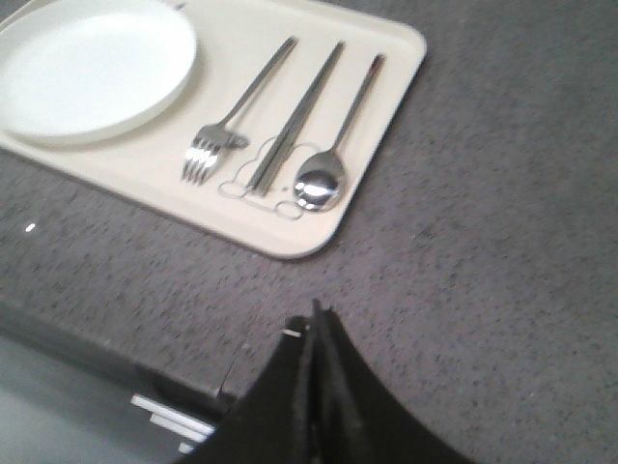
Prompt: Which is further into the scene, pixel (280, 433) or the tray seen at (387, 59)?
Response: It's the tray seen at (387, 59).

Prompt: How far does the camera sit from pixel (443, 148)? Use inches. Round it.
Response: That's 15 inches.

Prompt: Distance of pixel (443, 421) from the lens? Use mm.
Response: 263 millimetres from the camera.

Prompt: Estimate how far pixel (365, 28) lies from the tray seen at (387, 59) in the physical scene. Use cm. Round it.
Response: Roughly 5 centimetres in a straight line.

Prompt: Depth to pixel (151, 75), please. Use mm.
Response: I'd say 419 millimetres.

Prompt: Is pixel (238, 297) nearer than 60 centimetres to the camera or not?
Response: Yep.

